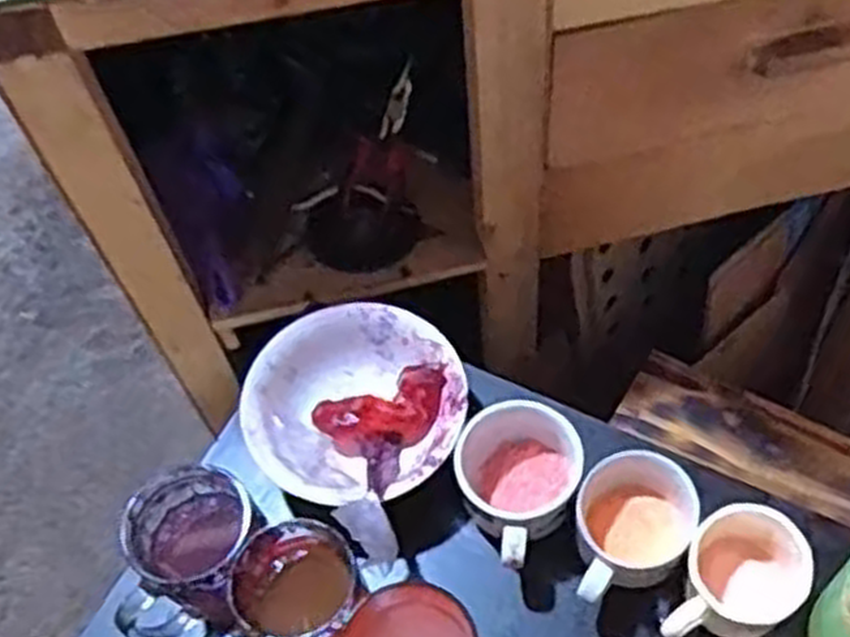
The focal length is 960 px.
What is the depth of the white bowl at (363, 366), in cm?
70.2
